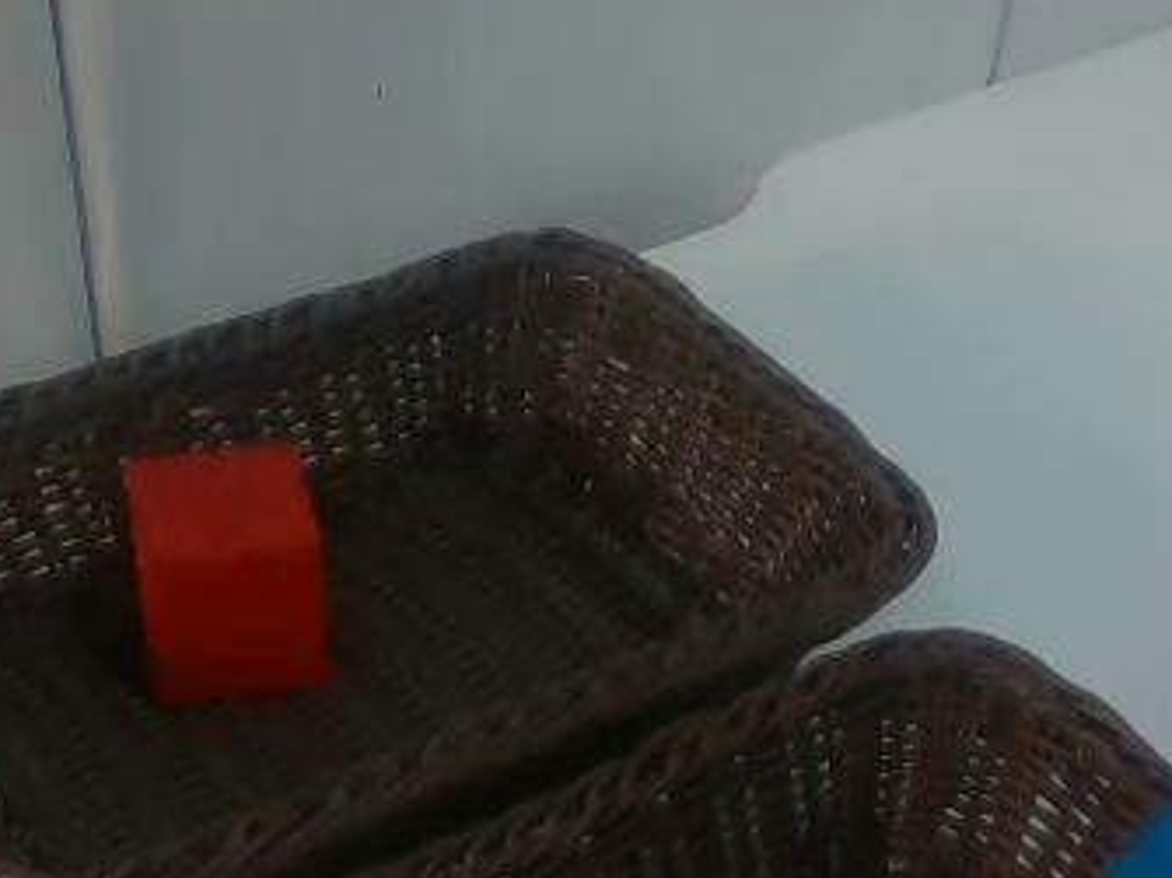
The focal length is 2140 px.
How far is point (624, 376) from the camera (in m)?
0.667
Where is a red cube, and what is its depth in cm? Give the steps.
Position in the image: (225, 515)
Edges: (217, 453), (242, 690)
Size in pixels = √((242 - 217)² + (690 - 453)²) = 238 px
Physical size ≈ 6.6 cm
Depth = focal length · physical size / size in pixels = 2140 · 6.6 / 238 = 59.3 cm
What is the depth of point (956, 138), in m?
0.859
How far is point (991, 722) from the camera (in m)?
0.545
